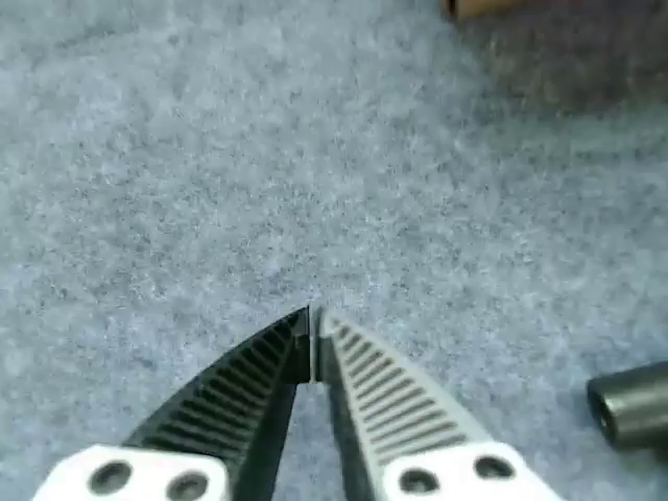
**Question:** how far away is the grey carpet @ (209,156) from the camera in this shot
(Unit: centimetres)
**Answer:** about 14.3 cm

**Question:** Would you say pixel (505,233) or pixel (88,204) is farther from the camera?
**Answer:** pixel (88,204)

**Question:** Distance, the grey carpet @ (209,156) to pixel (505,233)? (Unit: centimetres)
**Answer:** about 8.8 cm

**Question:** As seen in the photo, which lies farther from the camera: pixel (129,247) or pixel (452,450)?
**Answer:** pixel (129,247)

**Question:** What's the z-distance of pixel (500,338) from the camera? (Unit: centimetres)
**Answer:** about 12.5 cm

